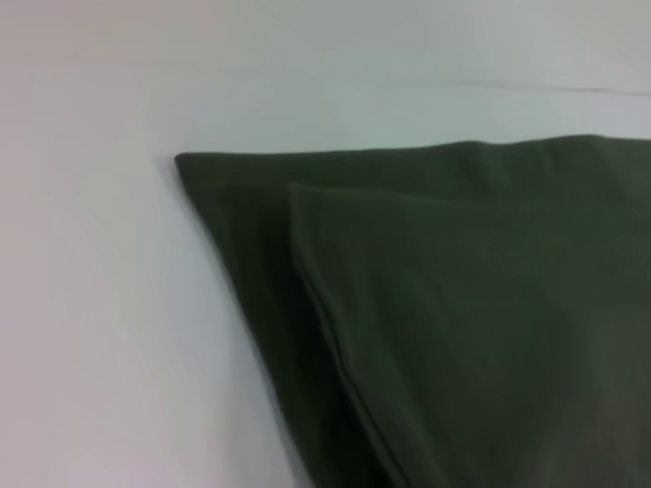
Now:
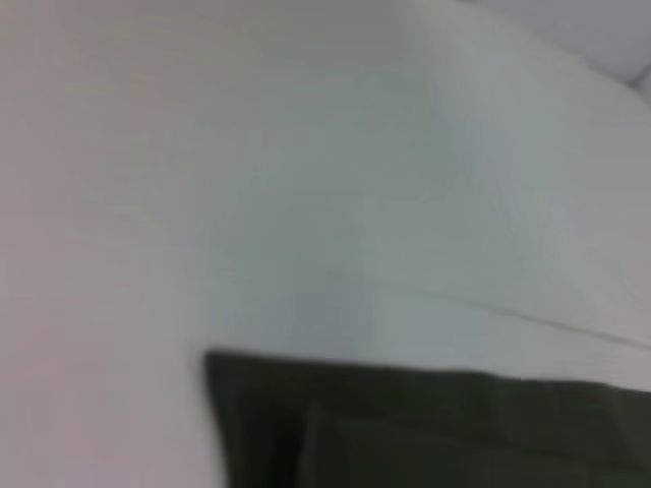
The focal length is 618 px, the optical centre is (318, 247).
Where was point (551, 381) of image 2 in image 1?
[541, 140]
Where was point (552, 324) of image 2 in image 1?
[535, 89]
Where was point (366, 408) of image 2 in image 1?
[355, 187]
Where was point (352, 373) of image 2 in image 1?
[335, 158]
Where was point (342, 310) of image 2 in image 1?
[313, 102]
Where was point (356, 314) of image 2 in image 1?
[329, 104]
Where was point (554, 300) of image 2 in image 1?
[534, 66]
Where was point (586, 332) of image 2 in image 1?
[571, 92]
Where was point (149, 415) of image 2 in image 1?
[130, 220]
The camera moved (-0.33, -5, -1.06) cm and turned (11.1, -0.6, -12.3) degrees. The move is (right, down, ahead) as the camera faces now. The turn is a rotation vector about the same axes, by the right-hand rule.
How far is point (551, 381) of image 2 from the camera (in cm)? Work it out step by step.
In image 1: (541, 140)
Lens distortion: small
Corrected for the turn = (541, 140) rotated by (-11.1, 0.6, 12.3) degrees = (552, 310)
Parallax in y = 310 - 381 = -71 px
Pixels from centre = 310 - 247 = 63 px
Depth = (focal length × move down - pixels from centre × move ahead) / parallax = (618 × (-5) - 63 × (-1.06)) / (-71) = (-3090 - (-66.78)) / (-71) = -3023.22 / (-71) = 42.6 cm
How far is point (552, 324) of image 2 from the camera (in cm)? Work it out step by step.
In image 1: (535, 89)
Lens distortion: small
Corrected for the turn = (535, 89) rotated by (-11.1, 0.6, 12.3) degrees = (553, 260)
Parallax in y = 260 - 324 = -64 px
Pixels from centre = 260 - 247 = 13 px
Depth = (focal length × move down - pixels from centre × move ahead) / parallax = (618 × (-5) - 13 × (-1.06)) / (-64) = (-3090 - (-13.78)) / (-64) = -3076.22 / (-64) = 48.1 cm
